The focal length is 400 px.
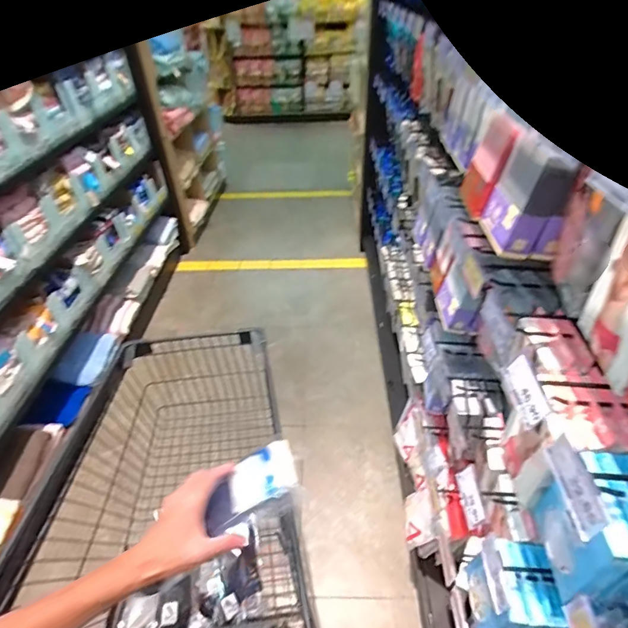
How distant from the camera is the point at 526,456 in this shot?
1.940ft

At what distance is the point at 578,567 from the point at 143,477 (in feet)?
3.07

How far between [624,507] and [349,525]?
1.08 m

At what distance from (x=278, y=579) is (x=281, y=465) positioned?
1.779 feet

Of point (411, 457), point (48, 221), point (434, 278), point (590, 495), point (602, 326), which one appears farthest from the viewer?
point (48, 221)

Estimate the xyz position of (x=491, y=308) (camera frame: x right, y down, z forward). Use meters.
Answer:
(0.290, -0.008, 0.646)

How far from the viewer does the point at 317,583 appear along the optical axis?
1248mm

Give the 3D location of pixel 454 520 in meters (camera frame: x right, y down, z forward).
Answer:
(0.343, 0.503, 0.962)

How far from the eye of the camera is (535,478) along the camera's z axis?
58.0 cm

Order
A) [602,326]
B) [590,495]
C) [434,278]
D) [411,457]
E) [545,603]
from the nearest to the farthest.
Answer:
[590,495] < [602,326] < [545,603] < [434,278] < [411,457]

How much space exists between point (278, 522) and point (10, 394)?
0.93 m

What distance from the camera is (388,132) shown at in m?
2.27

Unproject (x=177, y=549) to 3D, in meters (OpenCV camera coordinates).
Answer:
(-0.152, 0.262, 0.440)

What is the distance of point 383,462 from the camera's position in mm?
1509

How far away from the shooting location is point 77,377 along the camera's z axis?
1.58m

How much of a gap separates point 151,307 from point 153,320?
4.54 inches

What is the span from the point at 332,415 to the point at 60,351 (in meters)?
1.08

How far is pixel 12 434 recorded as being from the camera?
4.324 feet

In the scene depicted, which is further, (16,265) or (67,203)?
(67,203)

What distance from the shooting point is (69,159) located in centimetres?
214.8

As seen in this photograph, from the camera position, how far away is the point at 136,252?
221.6 centimetres

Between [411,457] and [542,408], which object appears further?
[411,457]

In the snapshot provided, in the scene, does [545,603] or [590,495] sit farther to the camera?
[545,603]
